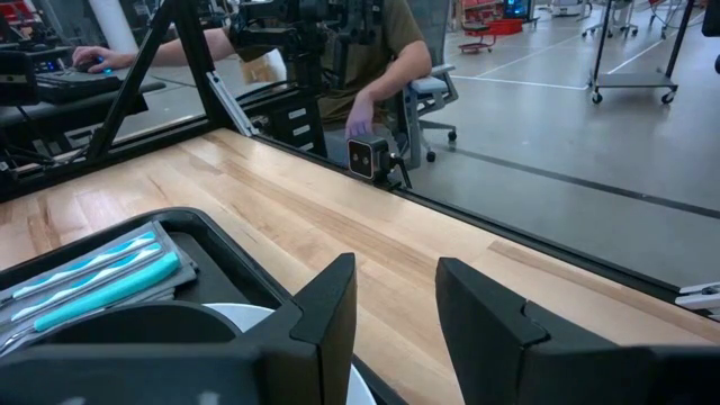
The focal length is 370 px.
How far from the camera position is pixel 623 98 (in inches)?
111.71

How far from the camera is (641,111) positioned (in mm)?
2556

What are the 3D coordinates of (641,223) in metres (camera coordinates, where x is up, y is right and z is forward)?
(-0.073, 1.172, 1.515)

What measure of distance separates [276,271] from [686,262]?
1.592 m

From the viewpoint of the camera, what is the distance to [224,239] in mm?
350

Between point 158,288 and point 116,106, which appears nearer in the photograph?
point 158,288

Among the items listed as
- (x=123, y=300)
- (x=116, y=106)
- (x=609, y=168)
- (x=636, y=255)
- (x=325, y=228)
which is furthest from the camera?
(x=609, y=168)

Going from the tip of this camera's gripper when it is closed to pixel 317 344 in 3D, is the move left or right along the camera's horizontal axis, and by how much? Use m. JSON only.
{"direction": "left", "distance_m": 0.017}

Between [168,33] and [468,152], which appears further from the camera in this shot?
[468,152]

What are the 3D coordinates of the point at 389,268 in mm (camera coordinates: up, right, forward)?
(-52, 22, 305)

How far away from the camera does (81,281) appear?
30.7 centimetres

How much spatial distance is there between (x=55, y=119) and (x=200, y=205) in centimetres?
68.1

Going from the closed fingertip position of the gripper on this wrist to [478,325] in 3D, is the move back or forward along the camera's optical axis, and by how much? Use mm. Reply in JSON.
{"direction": "back", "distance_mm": 35}

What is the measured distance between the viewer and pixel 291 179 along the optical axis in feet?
1.586

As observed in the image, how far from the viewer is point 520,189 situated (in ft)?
6.011

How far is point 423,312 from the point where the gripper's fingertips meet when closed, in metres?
0.163

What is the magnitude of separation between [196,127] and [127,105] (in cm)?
11.6

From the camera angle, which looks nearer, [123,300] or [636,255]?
[123,300]

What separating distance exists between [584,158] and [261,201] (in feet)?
6.976

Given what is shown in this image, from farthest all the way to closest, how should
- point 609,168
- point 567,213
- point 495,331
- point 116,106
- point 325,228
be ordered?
1. point 609,168
2. point 567,213
3. point 116,106
4. point 325,228
5. point 495,331

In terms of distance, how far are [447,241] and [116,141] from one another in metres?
0.630

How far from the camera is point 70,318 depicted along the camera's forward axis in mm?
273

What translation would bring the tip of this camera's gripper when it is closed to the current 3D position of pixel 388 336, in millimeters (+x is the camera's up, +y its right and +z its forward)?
(-68, 7, 133)

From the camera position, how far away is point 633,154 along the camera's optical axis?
2029 mm

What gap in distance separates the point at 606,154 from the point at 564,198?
23.60 inches

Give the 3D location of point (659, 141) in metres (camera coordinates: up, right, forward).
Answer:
(0.387, 1.773, 2.151)

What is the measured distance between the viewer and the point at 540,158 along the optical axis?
2.090 m
